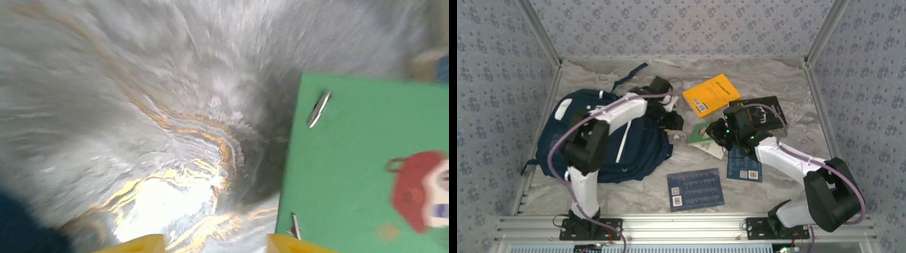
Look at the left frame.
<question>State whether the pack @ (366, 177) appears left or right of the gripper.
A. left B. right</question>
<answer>B</answer>
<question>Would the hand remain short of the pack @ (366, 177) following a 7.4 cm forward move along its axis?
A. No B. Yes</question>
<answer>A</answer>
